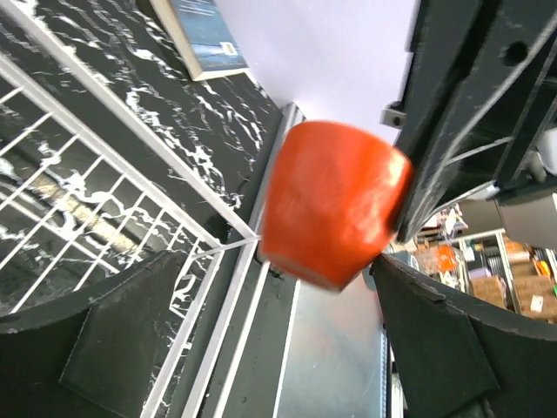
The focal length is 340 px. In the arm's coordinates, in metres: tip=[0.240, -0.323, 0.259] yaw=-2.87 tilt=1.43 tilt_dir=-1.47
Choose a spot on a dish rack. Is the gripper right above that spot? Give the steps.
Dish rack: pixel (23, 84)
Spot straight below the gripper: (275, 256)
Offset right in the image ≈ -0.090 m
Offset up in the image ≈ 0.167 m
Image right, in the arm's axes = (cos(yaw), sin(yaw)) = (cos(-2.87), sin(-2.87)) = (-0.963, -0.268)
Image up, in the arm's axes = (-sin(yaw), cos(yaw)) = (0.268, -0.963)
Move = offset right · image right + offset up · image up = -0.090 · (-0.963, -0.268) + 0.167 · (0.268, -0.963) = (0.131, -0.137) m
New position = tip + move = (0.240, -0.323) + (0.131, -0.137) = (0.371, -0.460) m
Length of the move = √(0.131² + (-0.137)²) = 0.190 m
Lined up (within 0.02 m)? 0.190 ≥ 0.02, so no
